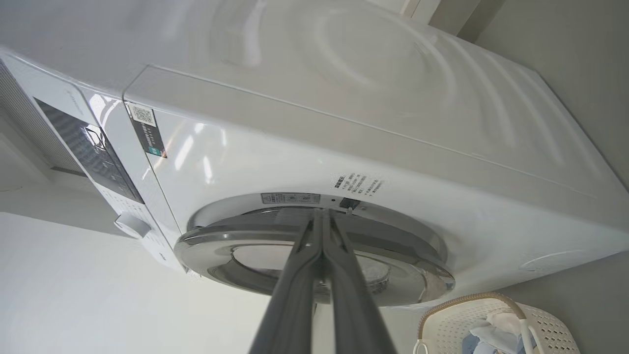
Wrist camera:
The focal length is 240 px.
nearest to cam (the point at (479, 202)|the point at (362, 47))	The point at (479, 202).
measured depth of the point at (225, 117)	8 in.
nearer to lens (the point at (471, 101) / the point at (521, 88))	The point at (471, 101).
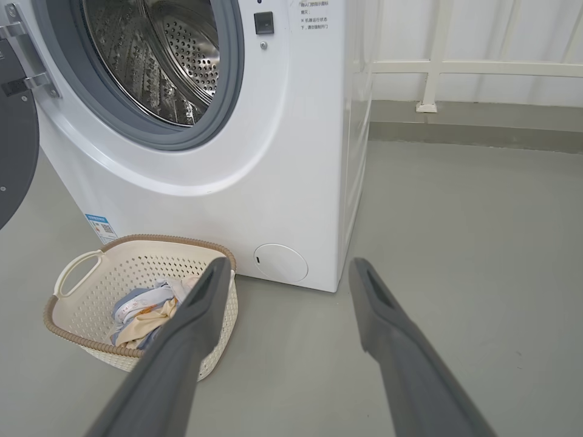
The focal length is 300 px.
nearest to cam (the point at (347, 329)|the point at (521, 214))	The point at (347, 329).
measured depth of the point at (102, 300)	21 in.
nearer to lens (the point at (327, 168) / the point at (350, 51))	The point at (350, 51).
